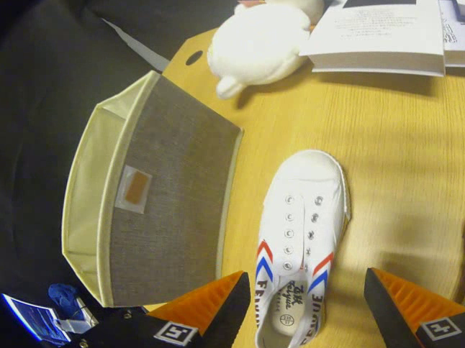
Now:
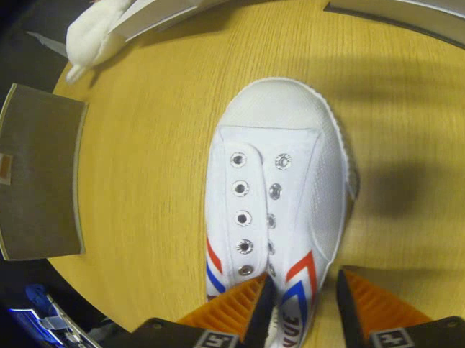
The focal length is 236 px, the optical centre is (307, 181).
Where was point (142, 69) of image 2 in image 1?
[341, 112]
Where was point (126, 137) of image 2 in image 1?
hidden
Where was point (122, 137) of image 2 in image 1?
hidden
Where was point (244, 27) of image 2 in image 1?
[455, 102]
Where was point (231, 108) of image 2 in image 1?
out of view
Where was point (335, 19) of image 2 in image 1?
out of view
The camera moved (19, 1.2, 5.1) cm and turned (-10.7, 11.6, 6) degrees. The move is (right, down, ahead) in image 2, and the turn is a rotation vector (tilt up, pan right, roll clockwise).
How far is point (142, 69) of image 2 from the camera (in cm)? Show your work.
In image 1: (341, 112)
Lens distortion: too large to triangulate
Depth by eye: about 22.1 cm
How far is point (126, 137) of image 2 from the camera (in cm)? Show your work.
In image 1: hidden, so can't triangulate
Depth by eye: about 21.9 cm
